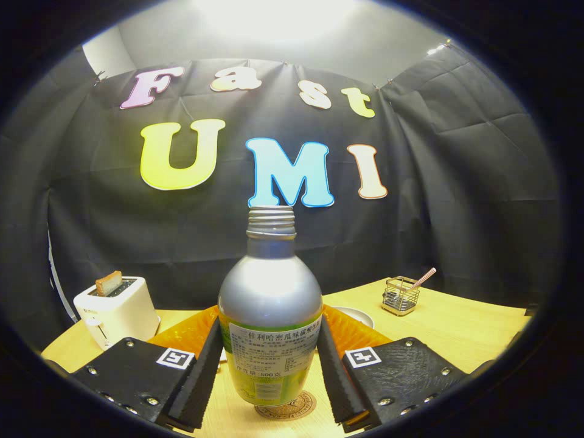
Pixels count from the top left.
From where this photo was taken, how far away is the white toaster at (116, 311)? about 19.9 centimeters
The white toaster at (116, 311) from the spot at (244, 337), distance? about 30.9 centimeters
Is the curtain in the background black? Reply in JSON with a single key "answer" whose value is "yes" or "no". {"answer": "yes"}
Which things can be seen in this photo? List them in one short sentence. There is a metallic bottle, a white toaster with bread, a small wire basket, a wooden table, colorful letters on a black curtain, and a gripper.
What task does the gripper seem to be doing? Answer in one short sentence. The gripper seems to be grasping a bottle to pick it up or put it down.
